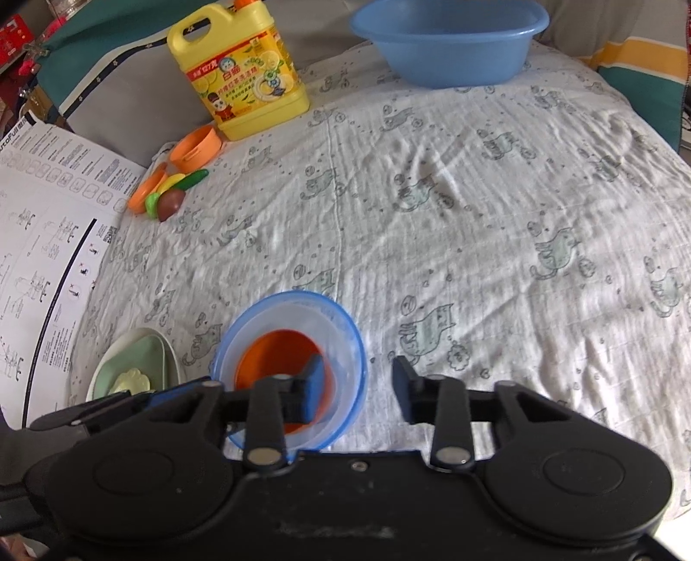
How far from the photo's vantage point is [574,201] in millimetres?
214

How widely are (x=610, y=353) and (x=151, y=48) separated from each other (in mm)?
803

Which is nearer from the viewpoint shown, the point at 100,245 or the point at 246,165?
the point at 246,165

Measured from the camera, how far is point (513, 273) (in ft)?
0.673

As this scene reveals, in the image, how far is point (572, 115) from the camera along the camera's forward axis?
268mm

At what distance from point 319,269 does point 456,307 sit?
0.377 ft

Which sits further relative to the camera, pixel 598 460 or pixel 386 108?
pixel 386 108

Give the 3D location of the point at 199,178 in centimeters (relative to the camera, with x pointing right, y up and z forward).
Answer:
(-23.5, 15.8, 41.8)

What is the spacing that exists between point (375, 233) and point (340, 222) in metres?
0.039

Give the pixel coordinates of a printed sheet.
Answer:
(48,242)

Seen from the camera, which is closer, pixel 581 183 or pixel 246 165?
pixel 581 183

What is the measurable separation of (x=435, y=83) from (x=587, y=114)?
0.641ft

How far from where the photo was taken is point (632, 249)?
7.00 inches

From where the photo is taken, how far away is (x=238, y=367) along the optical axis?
16.3cm

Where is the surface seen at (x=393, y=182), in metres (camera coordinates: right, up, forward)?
(0.033, 0.097, 0.290)

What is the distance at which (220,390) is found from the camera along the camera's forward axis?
0.086 m

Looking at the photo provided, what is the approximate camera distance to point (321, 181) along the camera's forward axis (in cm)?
32.4

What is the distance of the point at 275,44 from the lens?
33.2cm
